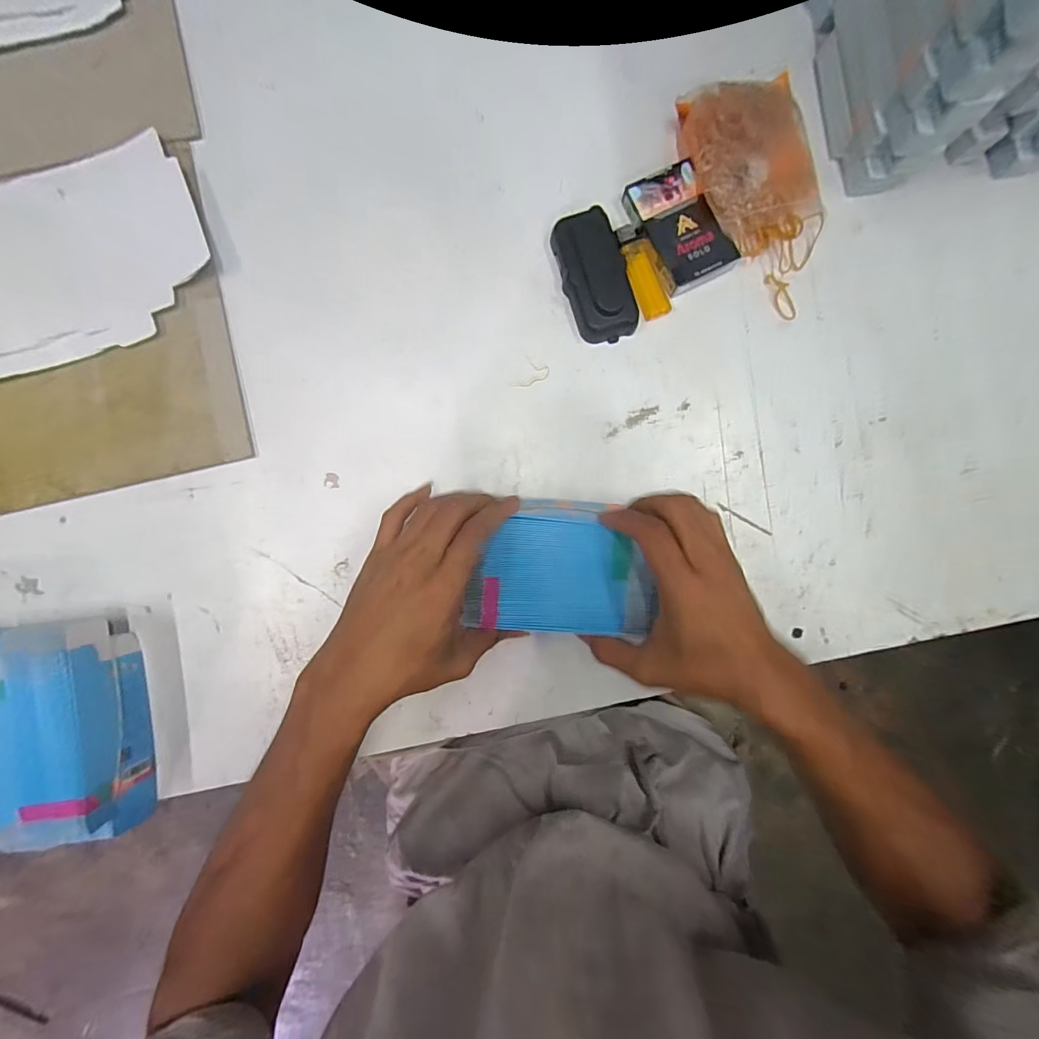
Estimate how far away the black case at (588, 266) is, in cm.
37.7
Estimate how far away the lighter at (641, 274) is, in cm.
38.5
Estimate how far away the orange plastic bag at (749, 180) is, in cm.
37.5
